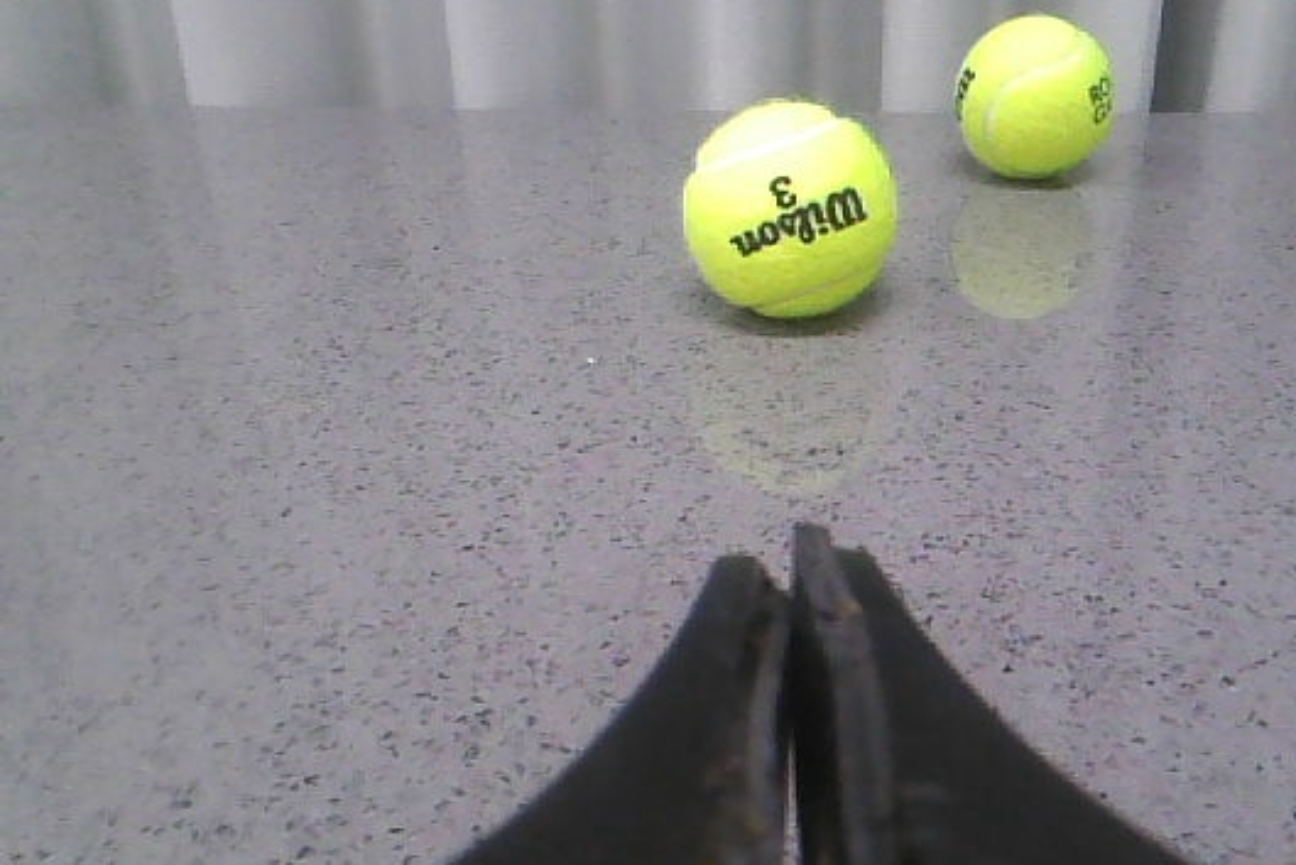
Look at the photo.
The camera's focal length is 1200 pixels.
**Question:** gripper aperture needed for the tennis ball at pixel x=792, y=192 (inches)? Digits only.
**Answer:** 2.6

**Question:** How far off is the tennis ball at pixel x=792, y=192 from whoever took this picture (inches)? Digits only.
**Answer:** 14.1

